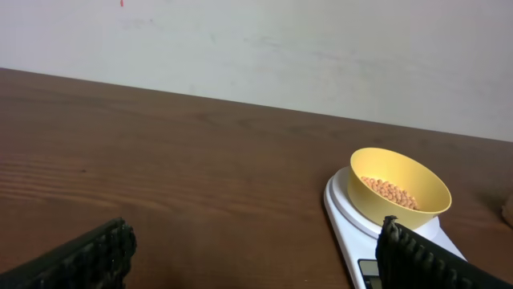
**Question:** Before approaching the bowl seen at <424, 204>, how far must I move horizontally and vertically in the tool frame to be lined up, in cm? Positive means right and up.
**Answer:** 21.0, -13.9

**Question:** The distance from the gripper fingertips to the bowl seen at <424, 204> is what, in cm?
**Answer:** 31.5

